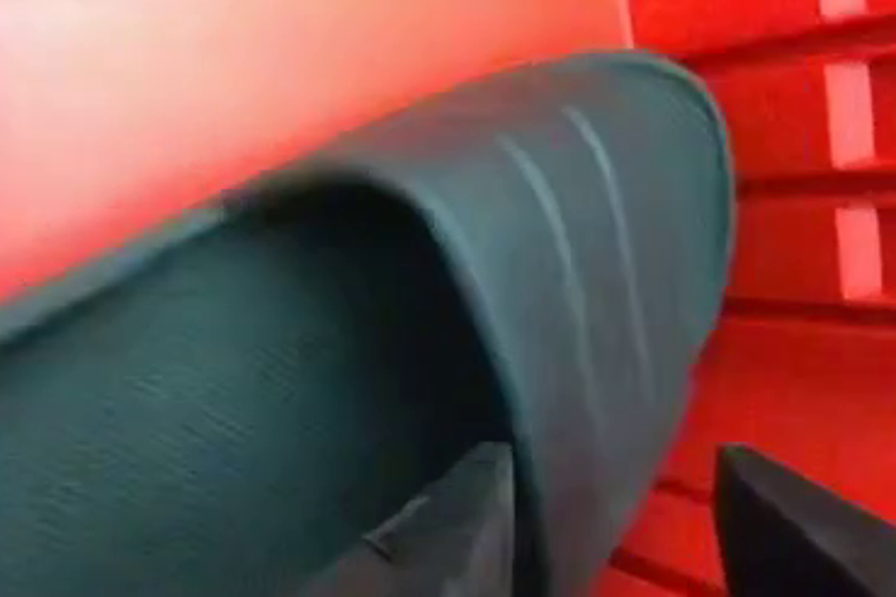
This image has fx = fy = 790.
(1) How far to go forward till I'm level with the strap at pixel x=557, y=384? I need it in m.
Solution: 0.011
